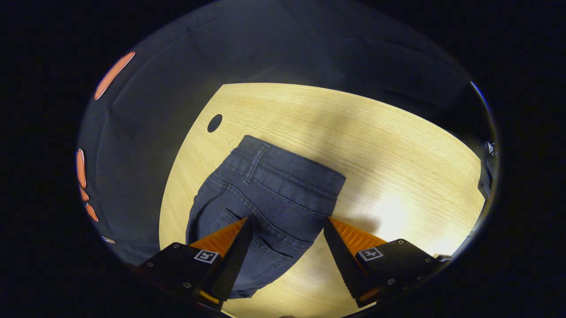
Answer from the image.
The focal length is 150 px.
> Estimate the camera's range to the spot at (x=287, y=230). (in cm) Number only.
14.8
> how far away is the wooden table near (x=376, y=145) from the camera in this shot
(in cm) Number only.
14.6
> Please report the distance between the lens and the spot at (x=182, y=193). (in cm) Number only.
30.6
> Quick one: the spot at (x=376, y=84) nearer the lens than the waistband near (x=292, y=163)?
Nope.
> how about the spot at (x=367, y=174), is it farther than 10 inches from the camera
Nope.
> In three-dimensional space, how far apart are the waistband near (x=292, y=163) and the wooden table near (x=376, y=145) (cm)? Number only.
11.0
